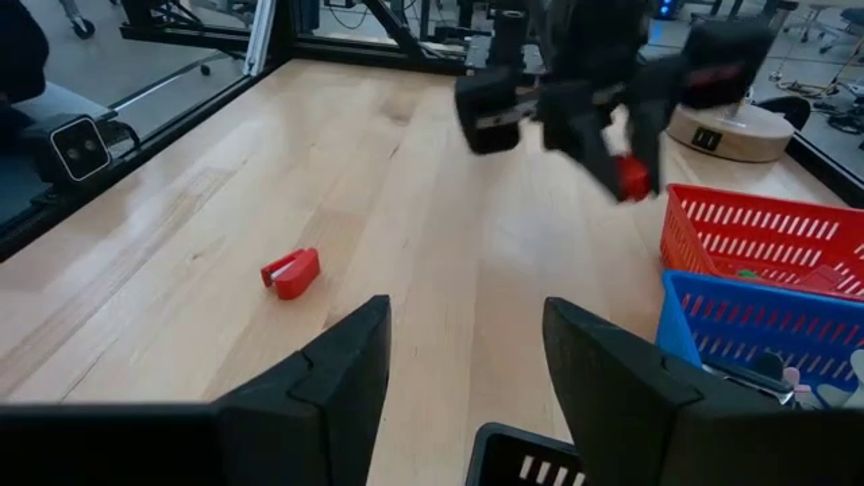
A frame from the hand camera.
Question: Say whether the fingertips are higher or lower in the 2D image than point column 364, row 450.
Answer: In the 2D image, the fingertips appear higher than point column 364, row 450.

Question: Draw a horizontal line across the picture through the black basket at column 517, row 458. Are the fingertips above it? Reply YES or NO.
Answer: YES.

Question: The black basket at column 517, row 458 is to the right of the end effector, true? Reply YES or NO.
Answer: YES

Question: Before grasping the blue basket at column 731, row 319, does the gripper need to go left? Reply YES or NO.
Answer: NO

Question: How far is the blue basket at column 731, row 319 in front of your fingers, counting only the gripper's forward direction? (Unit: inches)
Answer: About 5.1 in along the axis.

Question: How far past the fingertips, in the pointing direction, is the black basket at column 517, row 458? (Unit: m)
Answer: Still 0.034 m.

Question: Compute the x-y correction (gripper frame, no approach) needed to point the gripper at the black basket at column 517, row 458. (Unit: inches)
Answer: Move 1.0 in to the right and 3.3 in down.

